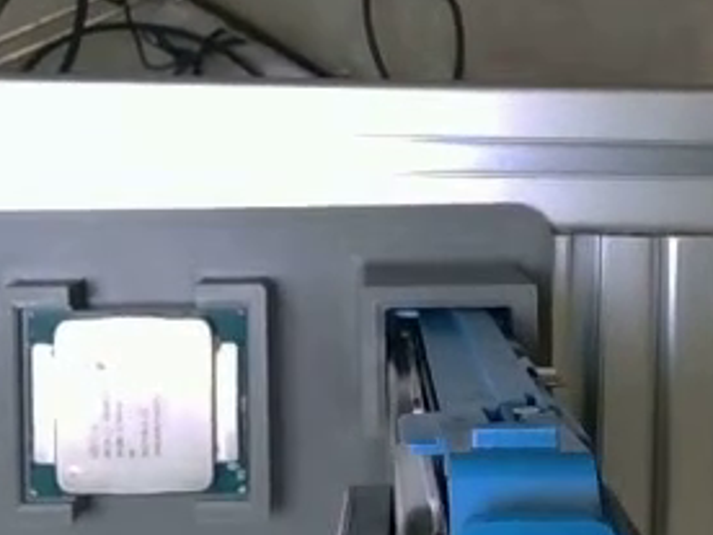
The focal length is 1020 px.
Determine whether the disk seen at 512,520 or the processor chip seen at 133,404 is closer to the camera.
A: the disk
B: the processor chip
A: the disk
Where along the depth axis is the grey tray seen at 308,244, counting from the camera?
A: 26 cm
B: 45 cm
A: 26 cm
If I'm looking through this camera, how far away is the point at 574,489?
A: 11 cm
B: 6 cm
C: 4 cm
A: 11 cm
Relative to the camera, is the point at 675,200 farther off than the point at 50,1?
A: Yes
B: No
B: No
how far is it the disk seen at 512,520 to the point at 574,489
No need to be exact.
1 cm
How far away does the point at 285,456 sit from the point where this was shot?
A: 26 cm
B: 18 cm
A: 26 cm
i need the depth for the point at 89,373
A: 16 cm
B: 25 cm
B: 25 cm
